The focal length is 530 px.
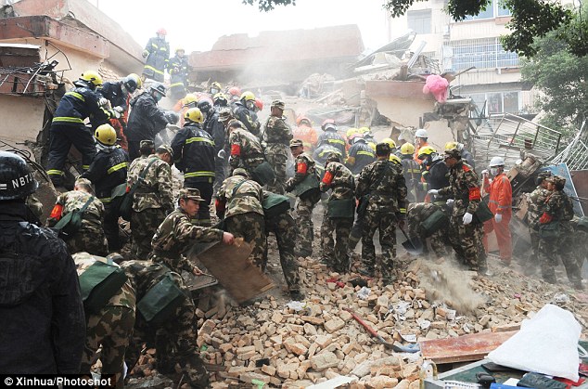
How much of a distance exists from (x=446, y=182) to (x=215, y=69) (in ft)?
43.5

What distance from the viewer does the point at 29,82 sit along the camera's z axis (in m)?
7.88

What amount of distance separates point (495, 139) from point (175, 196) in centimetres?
1035

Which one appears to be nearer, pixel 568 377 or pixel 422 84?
pixel 568 377

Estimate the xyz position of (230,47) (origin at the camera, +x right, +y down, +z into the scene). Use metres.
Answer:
(-2.45, -5.64, 20.39)

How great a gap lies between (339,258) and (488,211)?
7.90ft

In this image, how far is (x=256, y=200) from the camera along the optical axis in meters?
6.34

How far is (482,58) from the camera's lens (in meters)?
29.8

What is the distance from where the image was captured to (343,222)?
7656 mm

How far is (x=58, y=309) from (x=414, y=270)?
5.62 m

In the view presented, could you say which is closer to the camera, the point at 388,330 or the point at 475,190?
the point at 388,330

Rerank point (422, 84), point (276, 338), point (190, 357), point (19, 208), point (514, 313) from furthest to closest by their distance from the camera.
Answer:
point (422, 84), point (514, 313), point (276, 338), point (190, 357), point (19, 208)

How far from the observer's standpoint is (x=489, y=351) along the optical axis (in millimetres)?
4258

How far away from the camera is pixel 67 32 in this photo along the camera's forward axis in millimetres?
9609

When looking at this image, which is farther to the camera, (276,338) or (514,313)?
(514,313)

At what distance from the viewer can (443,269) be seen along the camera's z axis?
24.5 ft

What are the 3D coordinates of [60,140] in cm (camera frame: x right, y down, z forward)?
(-326, -75, 740)

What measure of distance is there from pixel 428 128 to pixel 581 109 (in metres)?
8.13

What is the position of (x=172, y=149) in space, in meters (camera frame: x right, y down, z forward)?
(-1.75, -0.66, 7.64)

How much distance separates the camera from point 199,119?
25.8 feet

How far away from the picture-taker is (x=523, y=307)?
7000 millimetres

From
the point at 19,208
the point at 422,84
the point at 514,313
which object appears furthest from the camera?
the point at 422,84

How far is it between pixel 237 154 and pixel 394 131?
24.0ft
